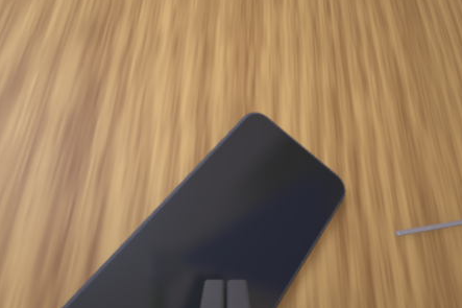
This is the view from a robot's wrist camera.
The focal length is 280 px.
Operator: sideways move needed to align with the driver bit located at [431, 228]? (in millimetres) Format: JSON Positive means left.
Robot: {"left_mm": -128}
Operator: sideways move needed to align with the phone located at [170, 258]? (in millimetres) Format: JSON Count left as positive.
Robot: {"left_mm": 26}
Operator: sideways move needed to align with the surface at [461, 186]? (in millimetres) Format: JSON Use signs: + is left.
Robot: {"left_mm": -164}
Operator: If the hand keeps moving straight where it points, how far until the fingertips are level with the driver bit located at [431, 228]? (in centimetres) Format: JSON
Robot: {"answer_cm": 5.9}
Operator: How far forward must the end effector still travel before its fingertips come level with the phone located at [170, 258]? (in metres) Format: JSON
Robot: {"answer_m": 0.021}
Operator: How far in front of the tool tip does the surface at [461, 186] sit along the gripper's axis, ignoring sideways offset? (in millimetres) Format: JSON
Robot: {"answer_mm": 87}
